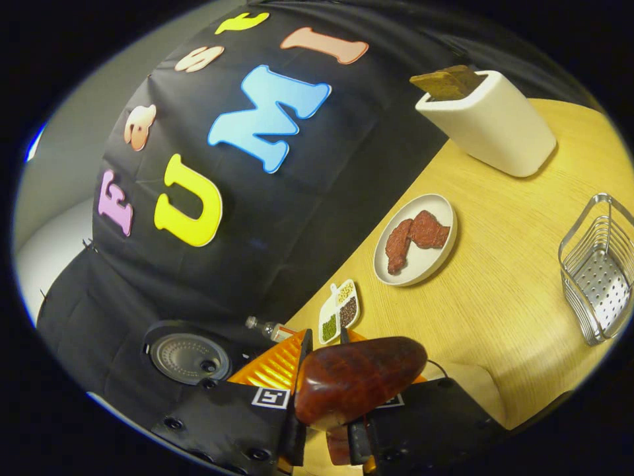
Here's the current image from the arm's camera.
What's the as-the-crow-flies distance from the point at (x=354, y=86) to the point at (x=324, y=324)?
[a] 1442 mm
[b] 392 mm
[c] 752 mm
c
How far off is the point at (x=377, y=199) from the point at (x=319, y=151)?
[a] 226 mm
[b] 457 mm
a
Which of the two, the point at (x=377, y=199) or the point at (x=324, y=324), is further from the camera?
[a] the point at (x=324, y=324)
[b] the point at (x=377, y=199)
b
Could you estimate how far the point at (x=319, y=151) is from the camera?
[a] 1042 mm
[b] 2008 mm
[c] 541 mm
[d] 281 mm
c
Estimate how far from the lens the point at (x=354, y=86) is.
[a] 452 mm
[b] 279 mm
a
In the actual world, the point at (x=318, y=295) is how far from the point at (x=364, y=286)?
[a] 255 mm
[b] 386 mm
a
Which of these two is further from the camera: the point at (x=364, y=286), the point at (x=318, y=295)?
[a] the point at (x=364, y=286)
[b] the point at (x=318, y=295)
b
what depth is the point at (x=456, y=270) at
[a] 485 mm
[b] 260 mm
b
